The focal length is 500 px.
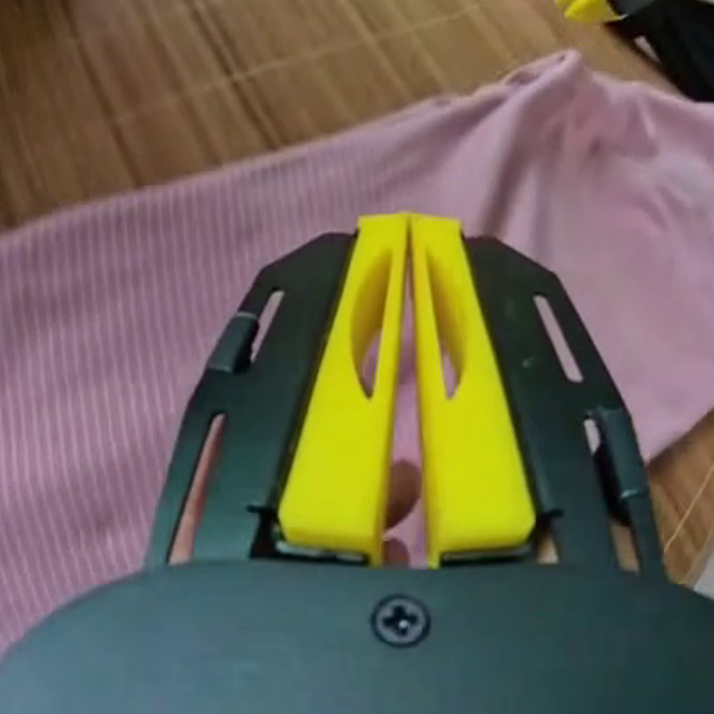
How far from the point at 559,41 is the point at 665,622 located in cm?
53.2

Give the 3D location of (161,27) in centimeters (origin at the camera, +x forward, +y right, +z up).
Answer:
(28.0, -14.2, 21.6)

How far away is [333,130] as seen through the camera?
1.038 feet

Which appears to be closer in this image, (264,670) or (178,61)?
(264,670)

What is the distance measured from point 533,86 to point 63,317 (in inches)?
14.26

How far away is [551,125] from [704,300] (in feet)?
0.739

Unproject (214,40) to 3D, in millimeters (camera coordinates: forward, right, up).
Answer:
(292, -104, 212)

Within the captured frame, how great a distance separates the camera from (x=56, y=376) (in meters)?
0.232

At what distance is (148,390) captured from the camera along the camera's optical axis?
0.806 feet

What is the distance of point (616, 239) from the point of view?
1.205ft

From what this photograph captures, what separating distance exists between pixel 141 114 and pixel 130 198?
7.0cm

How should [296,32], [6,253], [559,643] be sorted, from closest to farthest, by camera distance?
[559,643] → [6,253] → [296,32]

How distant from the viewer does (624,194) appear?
0.377 meters

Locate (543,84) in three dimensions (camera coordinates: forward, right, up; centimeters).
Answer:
(33.8, 14.9, 21.1)

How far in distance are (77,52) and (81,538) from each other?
28.8 centimetres

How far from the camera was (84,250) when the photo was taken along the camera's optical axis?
0.237 meters

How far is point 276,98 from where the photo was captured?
0.305 meters

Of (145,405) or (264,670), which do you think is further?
(145,405)

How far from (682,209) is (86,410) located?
51.1 cm

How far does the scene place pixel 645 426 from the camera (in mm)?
354

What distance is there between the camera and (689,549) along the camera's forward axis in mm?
377

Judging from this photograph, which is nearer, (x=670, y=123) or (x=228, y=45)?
(x=228, y=45)

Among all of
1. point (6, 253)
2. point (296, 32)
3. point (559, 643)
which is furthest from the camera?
point (296, 32)
